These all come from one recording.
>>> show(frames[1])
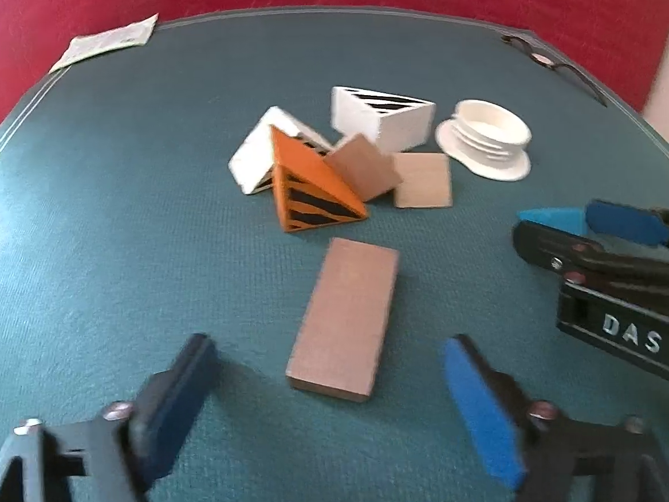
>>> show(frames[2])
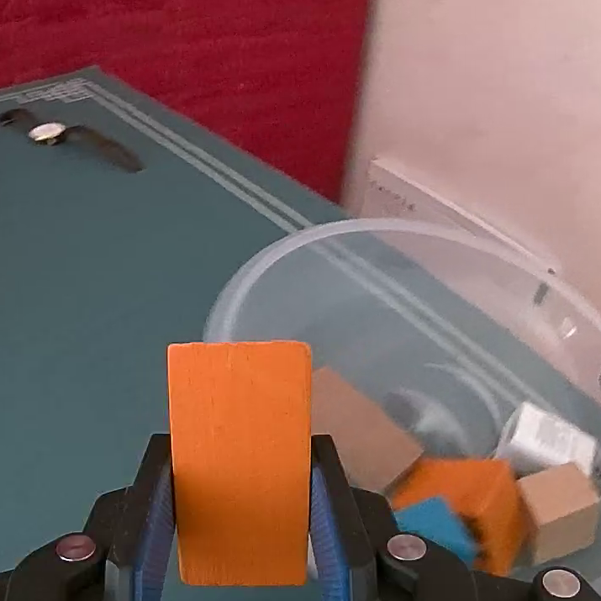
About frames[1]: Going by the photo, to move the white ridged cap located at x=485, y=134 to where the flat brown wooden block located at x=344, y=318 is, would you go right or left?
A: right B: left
B

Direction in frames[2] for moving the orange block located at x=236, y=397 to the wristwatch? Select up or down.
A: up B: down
A

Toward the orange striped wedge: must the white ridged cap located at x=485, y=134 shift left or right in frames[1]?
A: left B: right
A

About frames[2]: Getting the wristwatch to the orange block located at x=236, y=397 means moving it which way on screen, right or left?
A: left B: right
B

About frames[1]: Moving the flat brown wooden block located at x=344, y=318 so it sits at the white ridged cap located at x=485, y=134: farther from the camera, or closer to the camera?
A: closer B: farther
B

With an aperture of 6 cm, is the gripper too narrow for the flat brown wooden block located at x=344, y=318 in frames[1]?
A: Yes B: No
B

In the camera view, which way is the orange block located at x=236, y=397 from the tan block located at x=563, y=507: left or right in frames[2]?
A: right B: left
B

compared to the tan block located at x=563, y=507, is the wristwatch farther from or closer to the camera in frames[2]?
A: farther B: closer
A

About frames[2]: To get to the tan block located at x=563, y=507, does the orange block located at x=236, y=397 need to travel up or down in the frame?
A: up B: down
B

